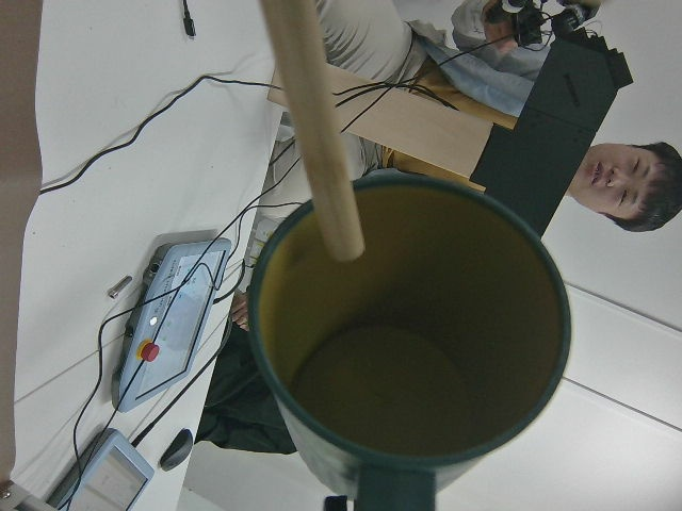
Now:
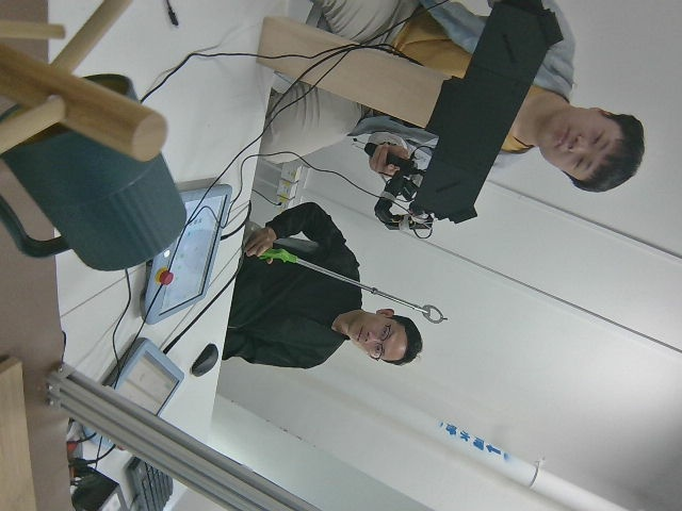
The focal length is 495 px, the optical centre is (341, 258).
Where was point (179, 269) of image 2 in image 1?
[165, 341]
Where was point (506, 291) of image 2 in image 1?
hidden
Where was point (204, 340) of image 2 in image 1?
[178, 425]
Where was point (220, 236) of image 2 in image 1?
[212, 300]
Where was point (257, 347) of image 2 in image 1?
[231, 429]
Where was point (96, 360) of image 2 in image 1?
[49, 461]
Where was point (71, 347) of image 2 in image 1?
[21, 448]
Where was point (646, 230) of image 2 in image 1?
[641, 300]
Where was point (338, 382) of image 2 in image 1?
hidden
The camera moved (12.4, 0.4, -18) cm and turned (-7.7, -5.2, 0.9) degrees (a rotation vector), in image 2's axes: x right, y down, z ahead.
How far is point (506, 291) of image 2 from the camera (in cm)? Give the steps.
In image 1: hidden, so can't triangulate
Depth by eye ≈ 248.0 cm
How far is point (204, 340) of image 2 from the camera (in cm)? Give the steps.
In image 1: (178, 425)
Lens distortion: small
With the camera's turn undone = (178, 425) rotated by (7.7, 5.2, -0.9) degrees = (233, 353)
Parallax in x = 233 - 204 = 29 px
Pixels from centre = 233 - 341 = -108 px
Depth = (focal length × move right - pixels from centre × move ahead) / parallax = (495 × 12.4 - (-108) × (-18)) / 29 = (6138 - 1944) / 29 = 4194 / 29 = 144.6 cm
